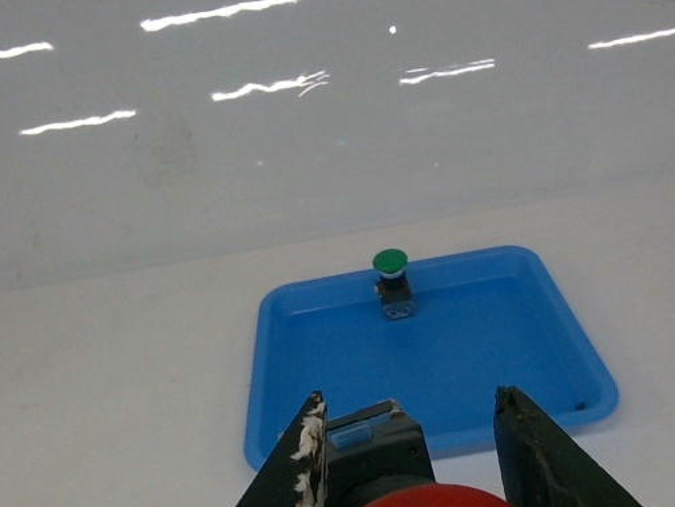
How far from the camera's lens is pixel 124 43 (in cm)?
71.6

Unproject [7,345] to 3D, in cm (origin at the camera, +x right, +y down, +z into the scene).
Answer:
(-41.5, 11.7, 69.3)

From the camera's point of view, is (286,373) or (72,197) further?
(72,197)

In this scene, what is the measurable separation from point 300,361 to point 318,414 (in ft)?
1.594

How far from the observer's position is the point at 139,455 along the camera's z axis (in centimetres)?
50.6

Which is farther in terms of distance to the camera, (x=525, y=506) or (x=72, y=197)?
(x=72, y=197)

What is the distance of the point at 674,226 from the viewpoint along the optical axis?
0.640m

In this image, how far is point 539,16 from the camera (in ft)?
2.283

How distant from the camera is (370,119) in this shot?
2.420ft

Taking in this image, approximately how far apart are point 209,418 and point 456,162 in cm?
46.9

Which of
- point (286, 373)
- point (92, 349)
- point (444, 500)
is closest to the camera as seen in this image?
point (444, 500)

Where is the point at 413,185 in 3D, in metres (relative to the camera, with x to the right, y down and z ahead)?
(0.108, -0.096, 0.764)

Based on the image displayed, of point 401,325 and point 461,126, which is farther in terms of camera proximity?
point 461,126

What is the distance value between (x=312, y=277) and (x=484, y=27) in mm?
391

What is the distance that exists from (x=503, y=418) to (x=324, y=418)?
0.107 ft

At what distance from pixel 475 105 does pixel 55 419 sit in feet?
2.069

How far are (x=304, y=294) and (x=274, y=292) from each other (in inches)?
1.34

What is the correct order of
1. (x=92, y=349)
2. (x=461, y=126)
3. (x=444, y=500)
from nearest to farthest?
(x=444, y=500) < (x=92, y=349) < (x=461, y=126)

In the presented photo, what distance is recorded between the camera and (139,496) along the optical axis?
1.535ft

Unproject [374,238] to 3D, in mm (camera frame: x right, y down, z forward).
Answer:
(51, -19, 737)

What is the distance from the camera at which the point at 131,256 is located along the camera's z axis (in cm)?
80.7

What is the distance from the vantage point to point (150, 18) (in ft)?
2.321

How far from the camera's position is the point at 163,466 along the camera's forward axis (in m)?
0.490
